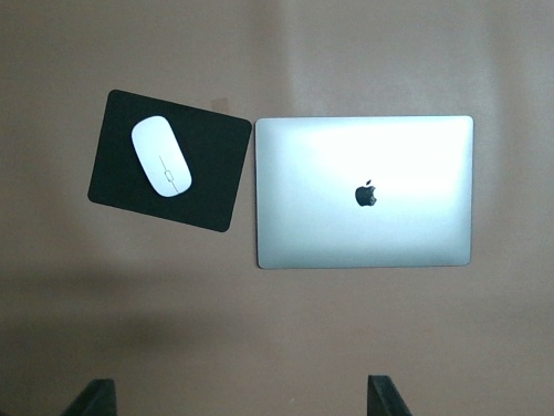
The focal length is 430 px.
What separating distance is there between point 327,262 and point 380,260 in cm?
7.6

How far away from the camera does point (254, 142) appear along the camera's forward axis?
1.984ft

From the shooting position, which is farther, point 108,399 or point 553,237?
point 553,237

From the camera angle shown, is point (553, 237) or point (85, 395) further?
point (553, 237)

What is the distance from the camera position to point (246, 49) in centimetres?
60.0

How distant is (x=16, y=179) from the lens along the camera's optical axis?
1.991 ft

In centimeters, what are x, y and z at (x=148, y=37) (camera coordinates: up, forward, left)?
(23.7, 59.8, 17.8)

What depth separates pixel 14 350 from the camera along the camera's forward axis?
61.8 centimetres

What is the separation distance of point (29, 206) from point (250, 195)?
319 mm

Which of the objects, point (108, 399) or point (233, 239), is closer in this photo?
point (108, 399)

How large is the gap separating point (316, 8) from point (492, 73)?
0.854ft

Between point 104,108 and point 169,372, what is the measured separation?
0.39 meters

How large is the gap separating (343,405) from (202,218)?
345mm

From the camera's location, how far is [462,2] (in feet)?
1.96

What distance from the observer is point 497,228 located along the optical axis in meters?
0.61

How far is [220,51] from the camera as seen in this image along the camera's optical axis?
0.60m

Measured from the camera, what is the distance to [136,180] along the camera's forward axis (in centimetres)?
60.7

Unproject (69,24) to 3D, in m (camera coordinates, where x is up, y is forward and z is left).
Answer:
(0.254, 0.597, 0.289)

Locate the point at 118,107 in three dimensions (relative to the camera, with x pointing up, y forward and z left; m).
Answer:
(0.140, 0.602, 0.222)

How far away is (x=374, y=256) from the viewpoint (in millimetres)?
609

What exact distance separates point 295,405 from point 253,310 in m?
0.16
